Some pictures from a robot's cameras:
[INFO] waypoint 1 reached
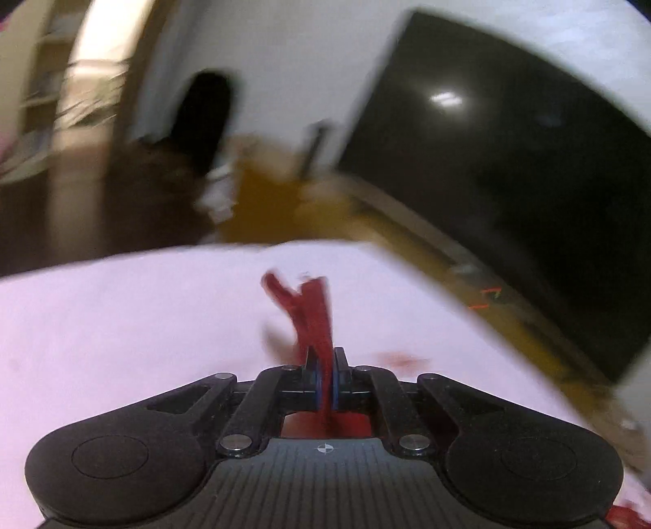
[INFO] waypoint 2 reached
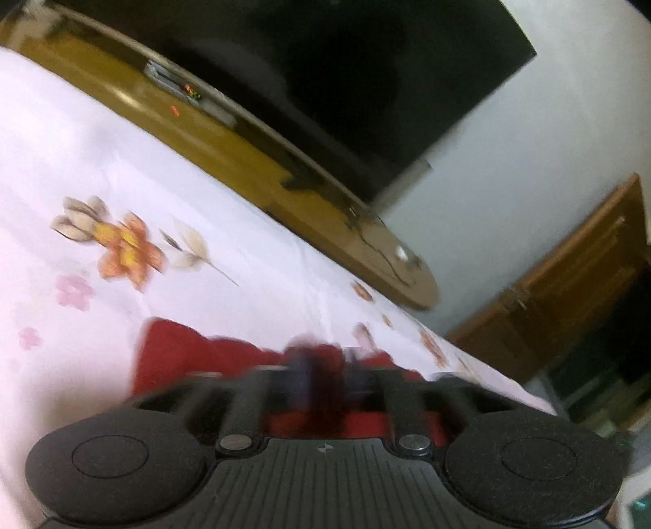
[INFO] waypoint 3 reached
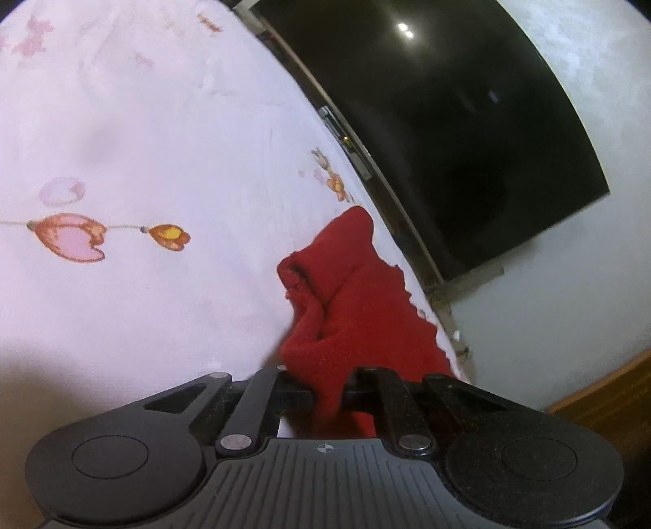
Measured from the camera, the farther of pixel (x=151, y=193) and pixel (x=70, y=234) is pixel (x=151, y=193).
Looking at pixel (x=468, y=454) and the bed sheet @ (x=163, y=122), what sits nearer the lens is pixel (x=468, y=454).
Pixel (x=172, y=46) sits 0.141 metres from the camera.
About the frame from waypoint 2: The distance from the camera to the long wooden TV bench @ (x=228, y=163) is 0.538 metres.
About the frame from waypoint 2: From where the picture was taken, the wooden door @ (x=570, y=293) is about 1.268 metres away.
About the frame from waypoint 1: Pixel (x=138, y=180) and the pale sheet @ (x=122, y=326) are 2.133 metres apart.
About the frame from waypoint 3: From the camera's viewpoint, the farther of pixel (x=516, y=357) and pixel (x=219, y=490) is pixel (x=516, y=357).
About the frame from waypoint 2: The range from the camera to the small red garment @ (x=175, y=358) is 0.124 metres.
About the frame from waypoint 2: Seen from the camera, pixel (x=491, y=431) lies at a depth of 0.060 metres.
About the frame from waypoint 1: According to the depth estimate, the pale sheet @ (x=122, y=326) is 0.158 metres from the camera.
